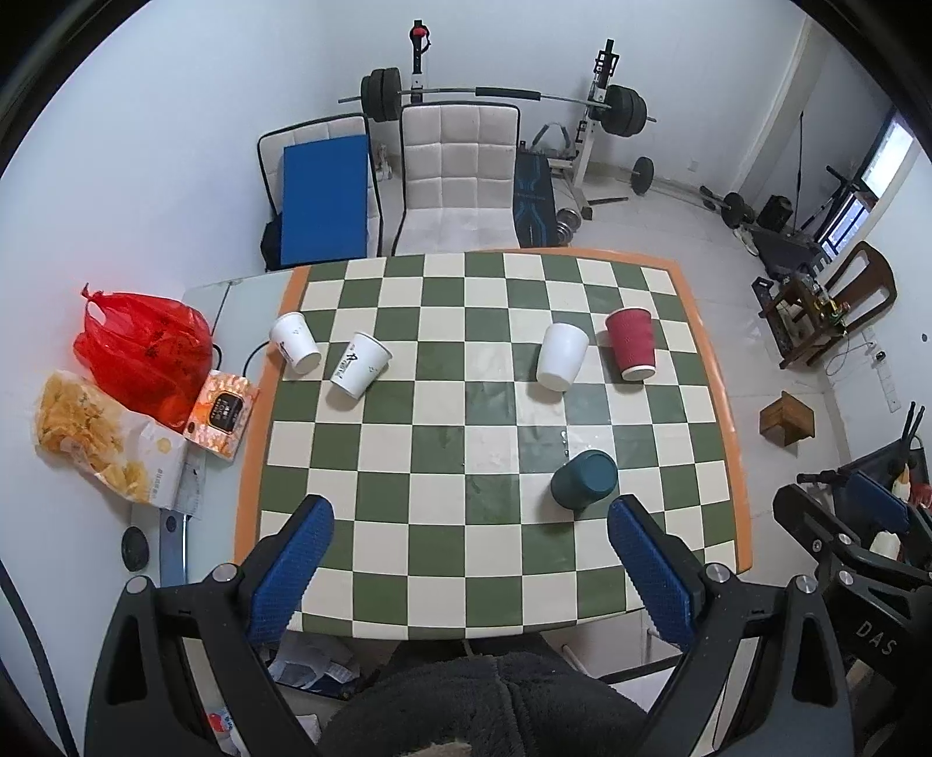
Operator: Is the plain white cup located at (x=564, y=345) less broad than 1 in? Return a boolean.
Robot: false
Operator: To get to the orange box located at (x=215, y=427), must the plain white cup located at (x=564, y=345) move right or left in the picture?
Robot: left
